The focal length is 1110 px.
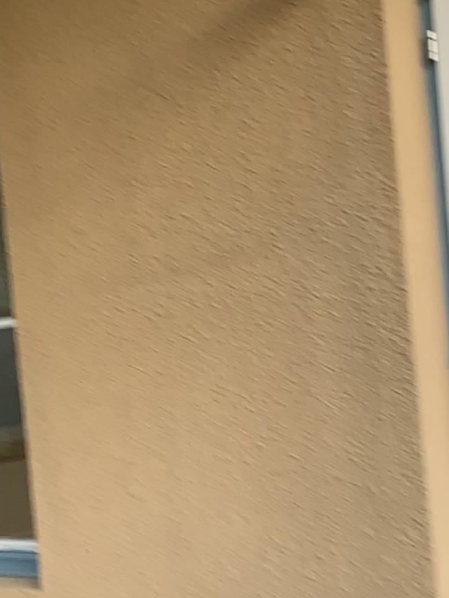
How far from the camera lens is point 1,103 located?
11.1 ft

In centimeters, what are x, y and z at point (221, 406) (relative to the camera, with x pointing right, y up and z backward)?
(-1, -28, -286)

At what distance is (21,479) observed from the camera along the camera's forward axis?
141 inches

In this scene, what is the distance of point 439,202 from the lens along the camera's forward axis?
8.42ft

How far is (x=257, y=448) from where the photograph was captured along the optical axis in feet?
9.16

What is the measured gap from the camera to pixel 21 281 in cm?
336

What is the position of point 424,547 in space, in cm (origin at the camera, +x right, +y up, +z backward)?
(46, -57, -249)

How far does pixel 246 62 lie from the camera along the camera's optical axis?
9.15 ft

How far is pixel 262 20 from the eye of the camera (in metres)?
2.76

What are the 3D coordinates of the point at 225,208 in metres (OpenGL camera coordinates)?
(0.00, 0.23, -2.84)

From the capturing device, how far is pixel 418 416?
2502 mm

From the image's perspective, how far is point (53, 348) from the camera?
3276 millimetres
